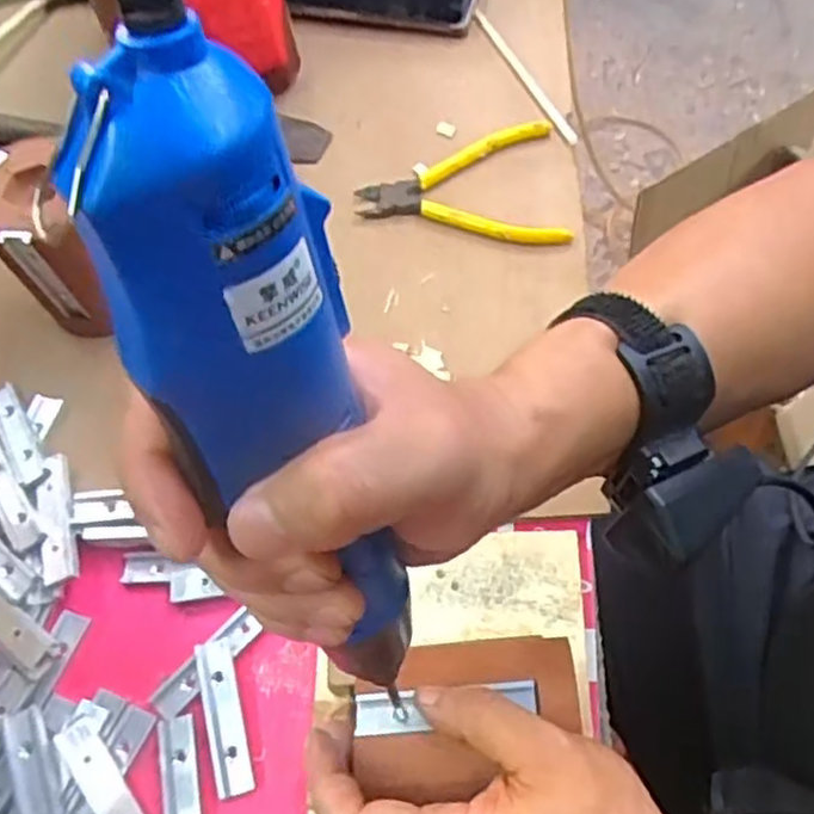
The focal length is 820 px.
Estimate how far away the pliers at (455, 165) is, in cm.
56.9
